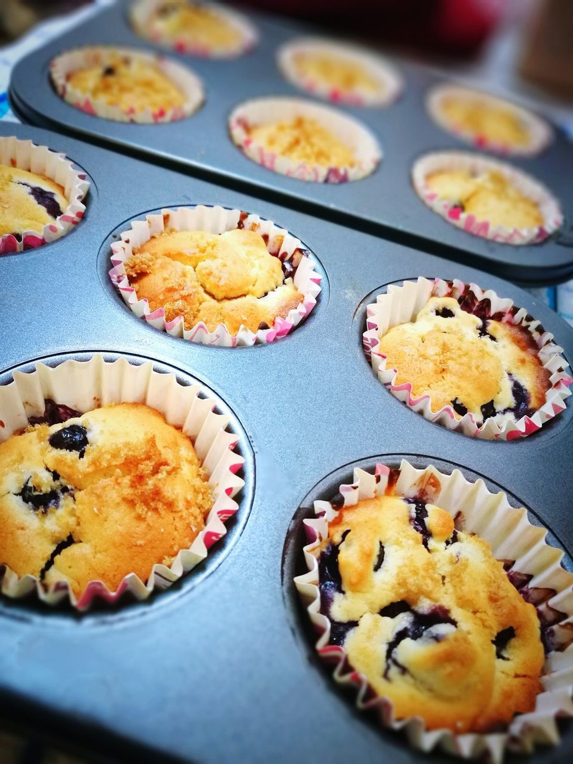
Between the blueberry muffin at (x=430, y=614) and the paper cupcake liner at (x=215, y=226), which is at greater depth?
paper cupcake liner
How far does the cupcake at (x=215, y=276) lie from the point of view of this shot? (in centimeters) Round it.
26
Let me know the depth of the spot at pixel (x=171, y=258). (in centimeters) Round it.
26
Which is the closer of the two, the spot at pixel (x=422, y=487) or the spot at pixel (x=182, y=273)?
spot at pixel (x=422, y=487)
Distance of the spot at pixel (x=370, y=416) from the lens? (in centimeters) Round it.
23
